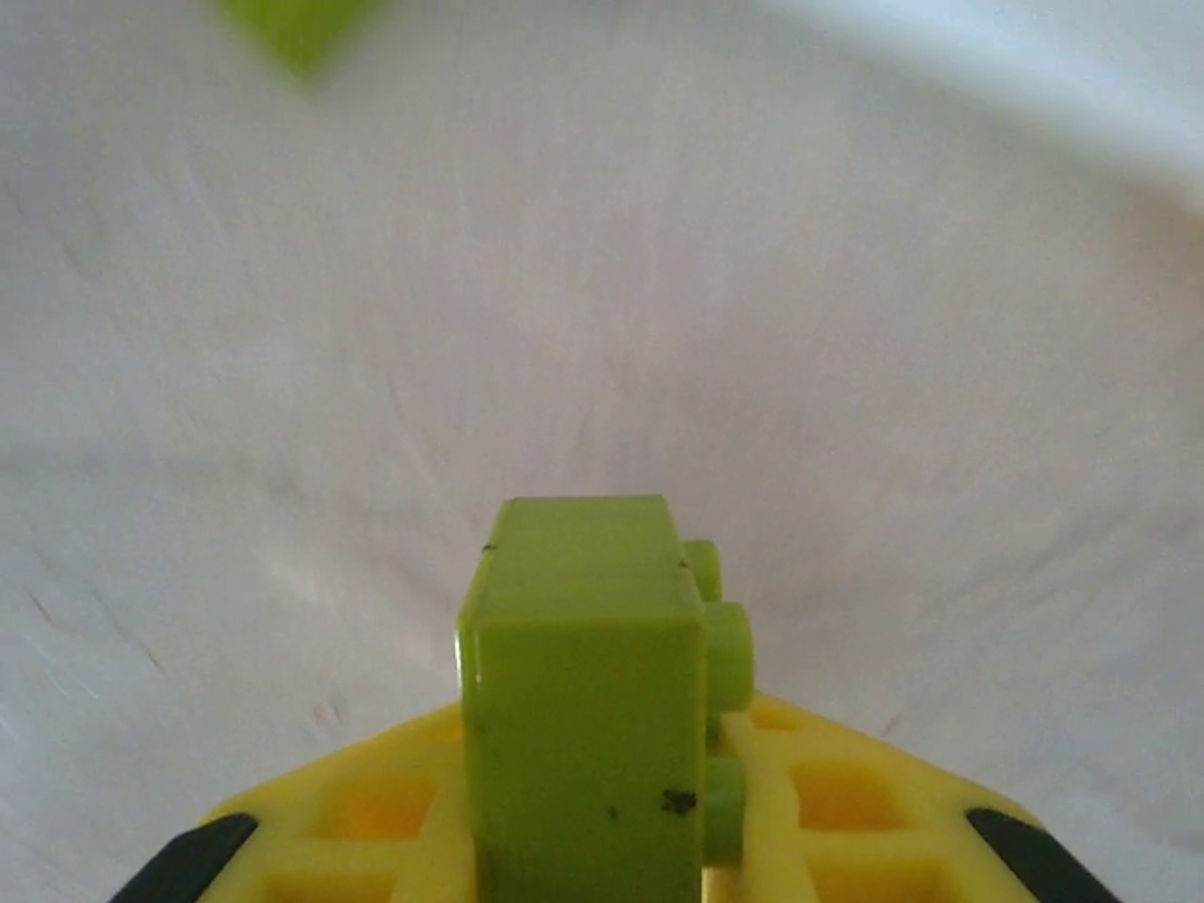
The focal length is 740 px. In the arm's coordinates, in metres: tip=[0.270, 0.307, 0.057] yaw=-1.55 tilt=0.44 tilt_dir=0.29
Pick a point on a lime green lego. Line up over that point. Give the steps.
Lime green lego: at (574, 697)
Where the gripper would land: (605, 732)
Error right in the image: about 0.001 m
Error up in the image: about 0.017 m
Image right, in the arm's axes = (cos(yaw), sin(yaw)) = (cos(-1.55), sin(-1.55)) = (0.021, -1.000)
Image up, in the arm's axes = (-sin(yaw), cos(yaw)) = (1.000, 0.021)
Move = error right * image right + error up * image up = 0.001 * (0.021, -1.000) + 0.017 * (1.000, 0.021) = (0.017, -0.001) m
Target = tip + move = (0.270, 0.307) + (0.017, -0.001) = (0.287, 0.306) m
Distance to move = sqrt(0.017^2 + (-0.001)^2) = 0.017 m
Lined up before moving (within 0.02 m)? 0.017 < 0.02, so yes
